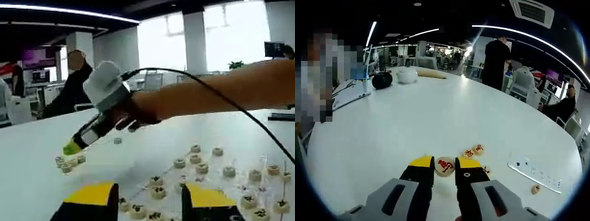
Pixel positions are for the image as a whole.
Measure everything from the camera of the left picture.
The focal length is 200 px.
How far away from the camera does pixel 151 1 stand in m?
4.50

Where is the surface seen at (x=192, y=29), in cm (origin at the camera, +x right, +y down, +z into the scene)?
(119.8, -211.7, 499.6)

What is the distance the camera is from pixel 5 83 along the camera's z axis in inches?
85.29

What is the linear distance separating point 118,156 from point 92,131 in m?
0.19

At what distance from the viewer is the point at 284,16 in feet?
11.61

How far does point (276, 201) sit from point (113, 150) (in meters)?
0.45

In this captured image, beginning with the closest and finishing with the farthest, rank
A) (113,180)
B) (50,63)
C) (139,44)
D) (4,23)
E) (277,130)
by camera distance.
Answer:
(113,180) → (277,130) → (50,63) → (4,23) → (139,44)

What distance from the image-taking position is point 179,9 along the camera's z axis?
200.85 inches

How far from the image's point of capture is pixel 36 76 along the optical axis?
3.10 m

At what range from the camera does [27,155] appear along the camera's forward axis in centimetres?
53.3

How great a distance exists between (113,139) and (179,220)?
1.486 feet

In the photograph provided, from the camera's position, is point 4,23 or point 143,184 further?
point 4,23

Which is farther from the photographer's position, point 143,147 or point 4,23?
point 4,23

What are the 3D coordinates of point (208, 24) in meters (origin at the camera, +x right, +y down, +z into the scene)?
(1.573, -2.151, 4.693)

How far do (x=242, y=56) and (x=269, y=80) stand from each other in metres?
4.66

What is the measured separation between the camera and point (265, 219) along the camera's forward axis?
228 millimetres

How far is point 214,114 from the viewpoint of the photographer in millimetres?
904

